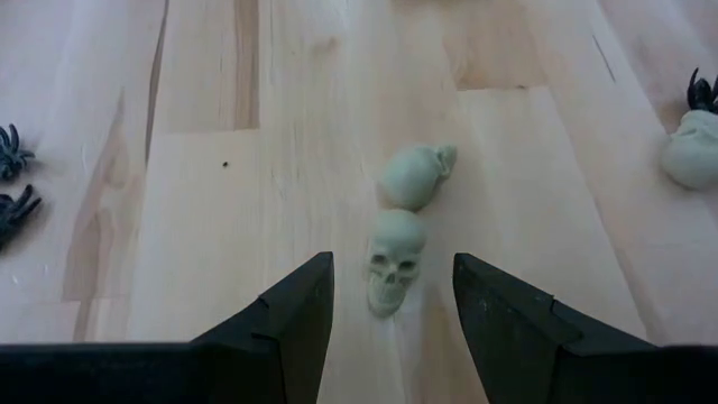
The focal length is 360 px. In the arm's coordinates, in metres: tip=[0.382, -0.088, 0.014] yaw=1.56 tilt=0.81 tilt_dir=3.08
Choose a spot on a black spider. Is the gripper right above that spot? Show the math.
Black spider: pixel (14, 156)
Where the gripper would land: (392, 275)
Offset right in the picture ≈ -0.141 m
Offset up in the picture ≈ 0.045 m
Picture right, in the arm's axes = (cos(yaw), sin(yaw)) = (cos(1.56), sin(1.56)) = (0.011, 1.000)
Picture up, in the arm's axes = (-sin(yaw), cos(yaw)) = (-1.000, 0.011)
Move = offset right × picture right + offset up × picture up = -0.141 × (0.011, 1.000) + 0.045 × (-1.000, 0.011) = (-0.047, -0.141) m
Goal = tip + move = (0.382, -0.088) + (-0.047, -0.141) = (0.335, -0.229) m
Length of the move = √((-0.047)² + (-0.141)²) = 0.149 m
Lined up (within 0.02 m)? 0.149 ≥ 0.02, so no
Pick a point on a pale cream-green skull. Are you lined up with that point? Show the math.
Pale cream-green skull: pixel (397, 241)
Where the gripper would land: (392, 275)
Offset right in the picture ≈ 0.002 m
Offset up in the picture ≈ 0.011 m
Picture right, in the arm's axes = (cos(yaw), sin(yaw)) = (cos(1.56), sin(1.56)) = (0.011, 1.000)
Picture up, in the arm's axes = (-sin(yaw), cos(yaw)) = (-1.000, 0.011)
Move = offset right × picture right + offset up × picture up = 0.002 × (0.011, 1.000) + 0.011 × (-1.000, 0.011) = (-0.011, 0.002) m
Goal = tip + move = (0.382, -0.088) + (-0.011, 0.002) = (0.371, -0.086) m
Length of the move = √((-0.011)² + 0.002²) = 0.011 m
Lined up (within 0.02 m)? 0.011 < 0.02, so yes
